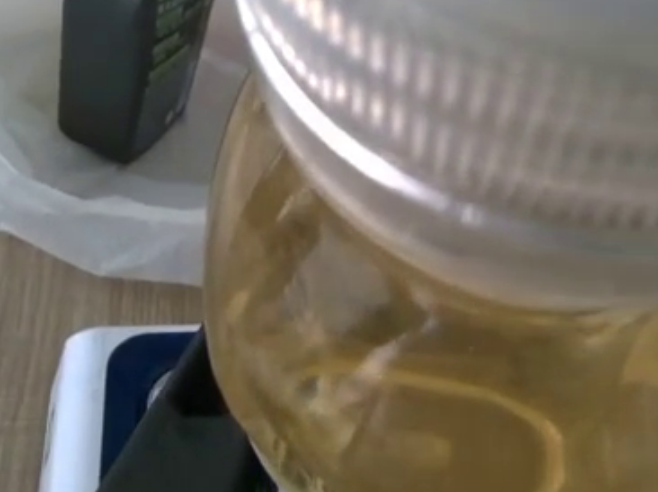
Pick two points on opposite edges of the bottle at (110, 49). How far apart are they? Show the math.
Physical span ~ 5.9 cm
Edges: (62, 47), (199, 55)
Apparent span = sqrt((199 - 62)**2 + (55 - 47)**2) = 137 px
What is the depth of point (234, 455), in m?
0.078
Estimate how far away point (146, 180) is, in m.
0.273
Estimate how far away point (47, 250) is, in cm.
22.9
